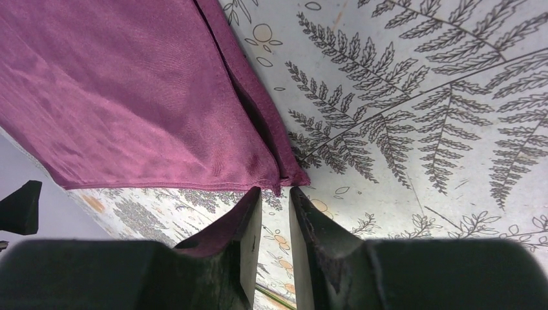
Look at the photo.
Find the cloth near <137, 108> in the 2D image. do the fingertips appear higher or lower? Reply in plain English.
The fingertips are lower in the 2D image.
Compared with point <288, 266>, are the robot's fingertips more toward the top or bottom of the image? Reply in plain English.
The robot's fingertips are closer to the top edge than point <288, 266>.
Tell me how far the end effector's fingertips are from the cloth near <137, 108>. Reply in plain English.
Right now, the cloth near <137, 108> is 10.0 cm from the gripper tips.
